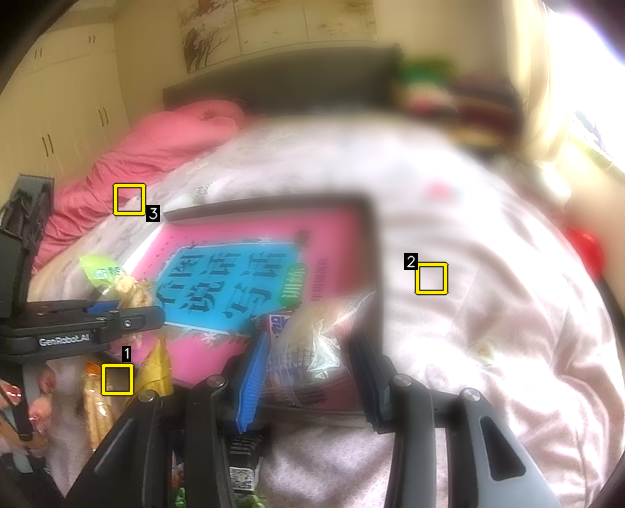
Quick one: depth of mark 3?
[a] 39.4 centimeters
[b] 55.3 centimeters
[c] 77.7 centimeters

[b] 55.3 centimeters

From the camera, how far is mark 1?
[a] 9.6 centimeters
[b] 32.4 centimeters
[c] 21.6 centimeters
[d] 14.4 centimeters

[d] 14.4 centimeters

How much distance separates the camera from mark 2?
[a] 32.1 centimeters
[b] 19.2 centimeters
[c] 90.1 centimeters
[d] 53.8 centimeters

[b] 19.2 centimeters

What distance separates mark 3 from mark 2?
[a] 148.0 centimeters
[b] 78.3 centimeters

[b] 78.3 centimeters

